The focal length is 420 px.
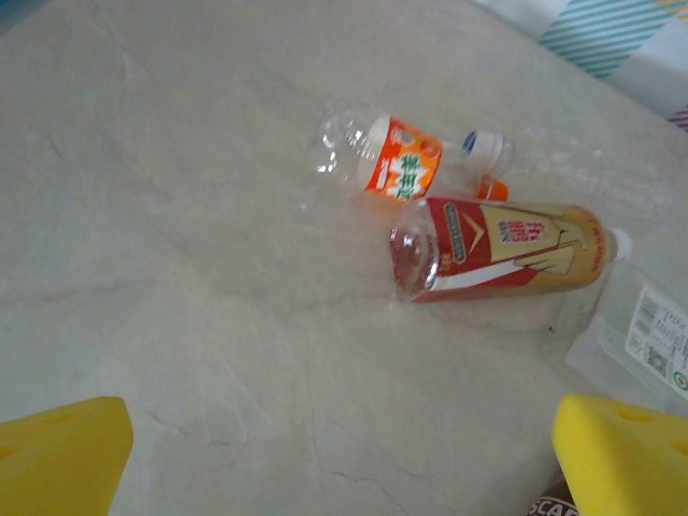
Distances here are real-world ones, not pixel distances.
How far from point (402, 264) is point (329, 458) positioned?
130 millimetres

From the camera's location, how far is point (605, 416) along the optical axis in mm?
78

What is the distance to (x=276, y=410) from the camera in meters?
0.254

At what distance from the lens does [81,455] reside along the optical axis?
77 mm

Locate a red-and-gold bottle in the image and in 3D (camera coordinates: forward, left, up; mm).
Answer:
[505,253], at (259, -103, 4)

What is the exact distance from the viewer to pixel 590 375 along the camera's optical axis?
12.54 inches

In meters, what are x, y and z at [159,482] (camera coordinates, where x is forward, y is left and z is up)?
(0.226, 0.096, -0.120)

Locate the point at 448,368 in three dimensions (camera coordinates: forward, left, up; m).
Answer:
(0.292, -0.077, -0.075)

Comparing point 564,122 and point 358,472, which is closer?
point 358,472

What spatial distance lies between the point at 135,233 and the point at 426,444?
0.231 m

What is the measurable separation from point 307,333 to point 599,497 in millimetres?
209

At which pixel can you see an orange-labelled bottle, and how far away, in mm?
(392, 167), 282 mm

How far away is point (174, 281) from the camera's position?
0.266m

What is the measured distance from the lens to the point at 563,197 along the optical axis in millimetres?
378

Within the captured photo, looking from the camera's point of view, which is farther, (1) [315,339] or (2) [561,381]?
(2) [561,381]

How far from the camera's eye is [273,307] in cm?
27.6

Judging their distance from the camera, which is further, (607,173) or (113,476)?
(607,173)

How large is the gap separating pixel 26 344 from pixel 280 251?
15.6 cm

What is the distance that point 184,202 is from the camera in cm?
28.7
